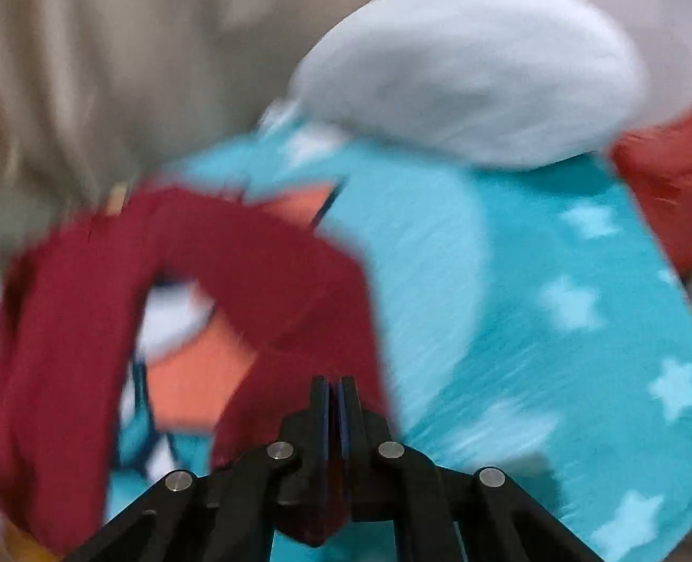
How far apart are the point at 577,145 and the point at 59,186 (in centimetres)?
79.5

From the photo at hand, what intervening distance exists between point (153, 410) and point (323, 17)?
47.7 centimetres

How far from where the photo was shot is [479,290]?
8.29 inches

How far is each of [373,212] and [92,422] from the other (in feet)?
1.046

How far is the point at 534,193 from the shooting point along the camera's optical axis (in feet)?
0.843

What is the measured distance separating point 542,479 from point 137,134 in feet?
2.016

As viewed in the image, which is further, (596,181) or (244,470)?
(596,181)

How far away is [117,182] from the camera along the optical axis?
0.463 meters

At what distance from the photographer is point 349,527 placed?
0.454 ft

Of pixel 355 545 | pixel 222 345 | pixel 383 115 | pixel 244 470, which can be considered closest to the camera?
pixel 244 470

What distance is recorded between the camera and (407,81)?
250 mm

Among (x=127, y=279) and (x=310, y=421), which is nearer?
(x=310, y=421)

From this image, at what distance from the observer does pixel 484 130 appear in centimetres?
24.5

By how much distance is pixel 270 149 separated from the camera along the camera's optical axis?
406 millimetres

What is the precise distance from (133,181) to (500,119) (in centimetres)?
56.0

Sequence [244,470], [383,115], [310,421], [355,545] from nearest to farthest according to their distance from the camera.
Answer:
[244,470]
[310,421]
[355,545]
[383,115]

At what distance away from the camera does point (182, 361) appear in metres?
0.230

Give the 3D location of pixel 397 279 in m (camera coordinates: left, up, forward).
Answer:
(-0.036, 0.001, 0.230)

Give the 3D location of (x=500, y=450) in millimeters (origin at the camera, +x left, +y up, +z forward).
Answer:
(-86, -91, 146)

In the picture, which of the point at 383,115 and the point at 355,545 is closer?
the point at 355,545

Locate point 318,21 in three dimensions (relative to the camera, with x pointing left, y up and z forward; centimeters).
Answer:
(3.1, 34.2, 32.7)

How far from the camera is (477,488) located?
62 mm
